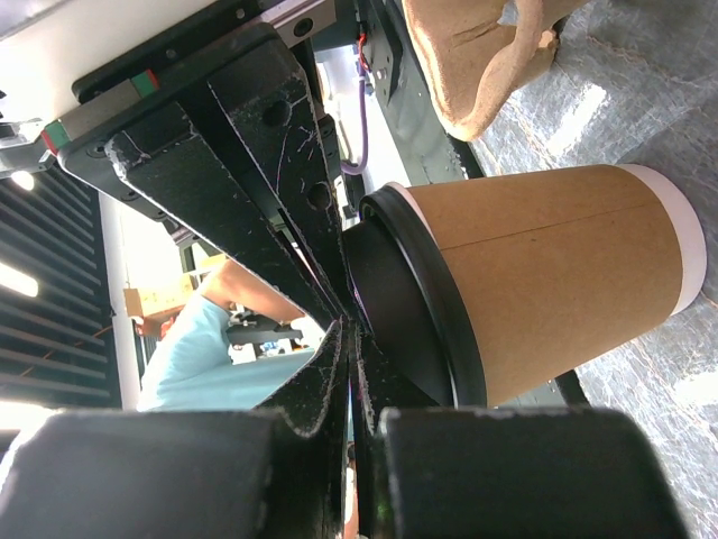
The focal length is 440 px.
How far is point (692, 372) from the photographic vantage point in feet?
0.53

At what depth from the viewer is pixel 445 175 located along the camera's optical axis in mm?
346

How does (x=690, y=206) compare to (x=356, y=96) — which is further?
(x=356, y=96)

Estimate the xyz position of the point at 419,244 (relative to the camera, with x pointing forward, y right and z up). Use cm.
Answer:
(12.0, 1.7, 0.7)

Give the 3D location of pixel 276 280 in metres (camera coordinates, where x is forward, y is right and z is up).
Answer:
(0.144, -0.026, -0.003)

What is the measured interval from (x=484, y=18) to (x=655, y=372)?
17.2 centimetres

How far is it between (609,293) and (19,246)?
3811 millimetres

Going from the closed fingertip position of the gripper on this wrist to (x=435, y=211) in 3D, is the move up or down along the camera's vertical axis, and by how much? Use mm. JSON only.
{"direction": "up", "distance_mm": 38}

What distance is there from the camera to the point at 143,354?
3.63 meters

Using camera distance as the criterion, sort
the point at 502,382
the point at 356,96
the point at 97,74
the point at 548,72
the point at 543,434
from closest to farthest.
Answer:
the point at 543,434
the point at 97,74
the point at 502,382
the point at 548,72
the point at 356,96

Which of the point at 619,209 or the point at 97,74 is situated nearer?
the point at 97,74

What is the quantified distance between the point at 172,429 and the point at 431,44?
21.5 centimetres

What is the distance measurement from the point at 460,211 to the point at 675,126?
0.08 m

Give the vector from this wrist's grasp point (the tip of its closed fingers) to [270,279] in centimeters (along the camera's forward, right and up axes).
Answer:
(-0.5, -2.6, 1.8)

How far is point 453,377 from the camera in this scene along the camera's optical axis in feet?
0.40

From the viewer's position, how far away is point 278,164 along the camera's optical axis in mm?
121

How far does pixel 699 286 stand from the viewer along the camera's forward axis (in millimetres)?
141

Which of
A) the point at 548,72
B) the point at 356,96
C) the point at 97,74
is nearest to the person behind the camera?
the point at 97,74

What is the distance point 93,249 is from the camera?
372.7 cm

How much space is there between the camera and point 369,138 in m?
0.57

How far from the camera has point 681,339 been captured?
161 millimetres

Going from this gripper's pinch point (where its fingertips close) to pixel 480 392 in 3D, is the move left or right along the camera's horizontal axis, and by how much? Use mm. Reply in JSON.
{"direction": "right", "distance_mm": 37}

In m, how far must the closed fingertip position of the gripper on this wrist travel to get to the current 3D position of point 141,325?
3.85

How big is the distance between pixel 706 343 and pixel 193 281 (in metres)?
3.79

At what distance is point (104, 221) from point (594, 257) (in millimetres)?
4535

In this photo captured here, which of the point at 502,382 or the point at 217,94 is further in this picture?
the point at 502,382

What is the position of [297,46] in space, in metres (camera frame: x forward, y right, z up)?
(0.131, -0.018, 0.067)
